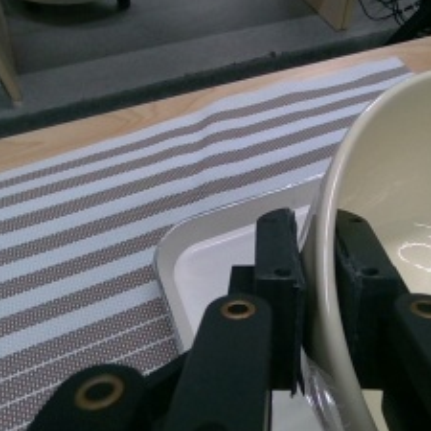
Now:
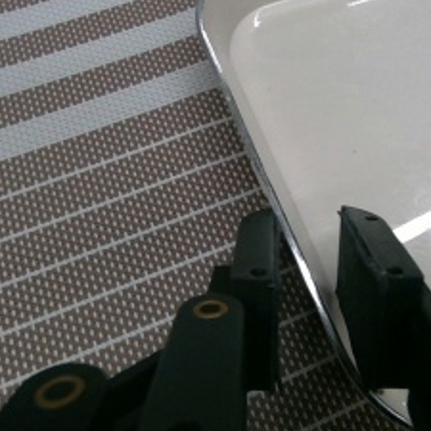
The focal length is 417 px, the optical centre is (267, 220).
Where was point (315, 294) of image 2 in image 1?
hidden
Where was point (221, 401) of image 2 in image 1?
on the gripper
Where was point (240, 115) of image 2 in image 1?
[176, 313]
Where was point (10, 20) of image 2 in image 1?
[49, 255]
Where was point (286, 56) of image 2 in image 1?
[206, 274]
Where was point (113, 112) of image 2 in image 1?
[106, 311]
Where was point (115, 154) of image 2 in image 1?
[105, 337]
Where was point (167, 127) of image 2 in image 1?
[136, 319]
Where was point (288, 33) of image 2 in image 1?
[208, 259]
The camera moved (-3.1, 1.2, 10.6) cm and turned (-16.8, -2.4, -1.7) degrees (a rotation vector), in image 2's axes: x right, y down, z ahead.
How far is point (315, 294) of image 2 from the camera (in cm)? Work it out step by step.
Match in image 1: hidden, so can't triangulate
Depth ~ 8.8 cm
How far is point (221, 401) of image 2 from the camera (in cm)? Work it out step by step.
Match in image 1: it moves with the camera, so can't triangulate
Depth ~ 5.0 cm
